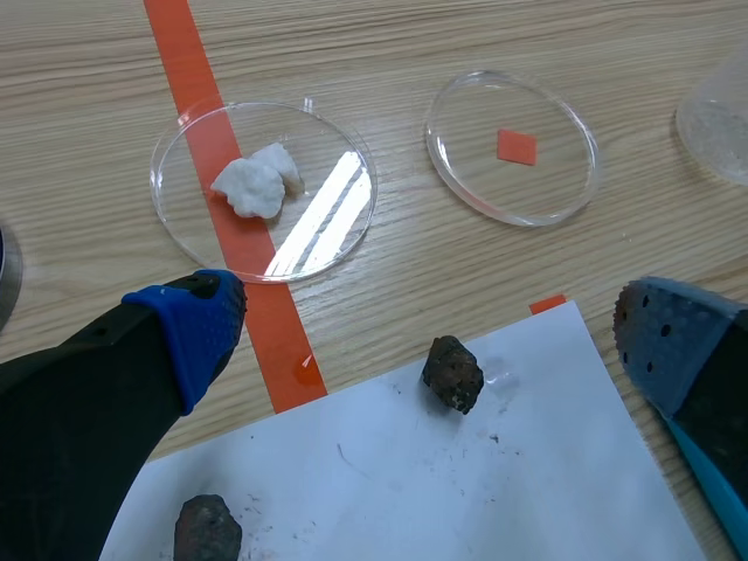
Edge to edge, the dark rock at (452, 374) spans 2.4 cm.
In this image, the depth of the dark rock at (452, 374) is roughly 16.6 cm.
